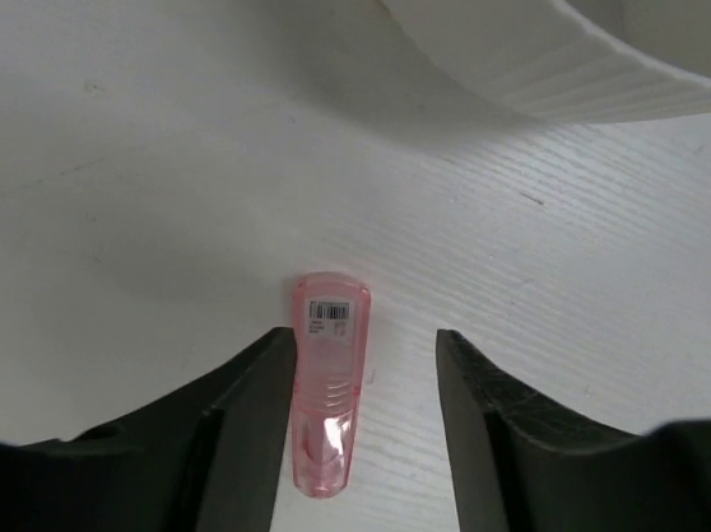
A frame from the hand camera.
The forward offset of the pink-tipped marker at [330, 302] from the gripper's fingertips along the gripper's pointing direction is 25 mm.
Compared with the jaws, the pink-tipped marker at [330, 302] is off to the left.
